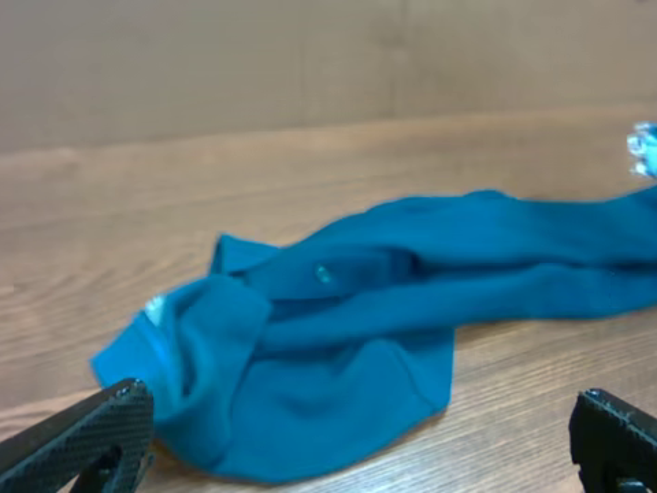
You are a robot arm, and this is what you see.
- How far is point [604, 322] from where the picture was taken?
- 35.9 cm
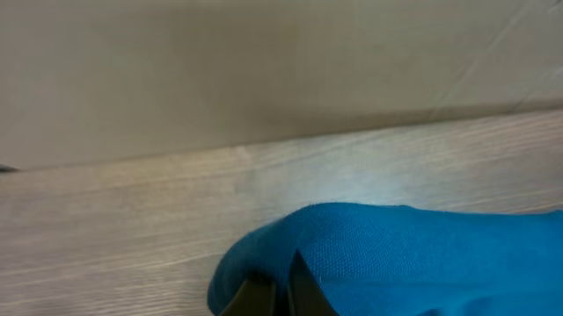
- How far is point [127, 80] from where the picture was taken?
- 30.6 cm
